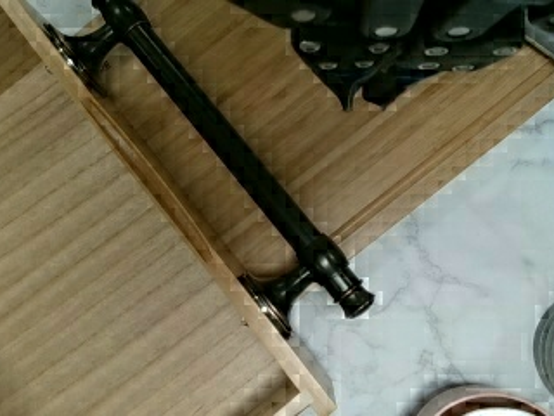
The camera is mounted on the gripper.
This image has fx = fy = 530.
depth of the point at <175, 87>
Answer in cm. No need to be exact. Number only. 39
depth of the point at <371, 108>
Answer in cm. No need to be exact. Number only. 43
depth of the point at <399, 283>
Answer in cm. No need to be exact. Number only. 43
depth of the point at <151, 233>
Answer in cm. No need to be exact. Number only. 43
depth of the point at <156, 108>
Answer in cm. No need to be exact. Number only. 44
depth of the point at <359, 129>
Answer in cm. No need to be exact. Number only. 43
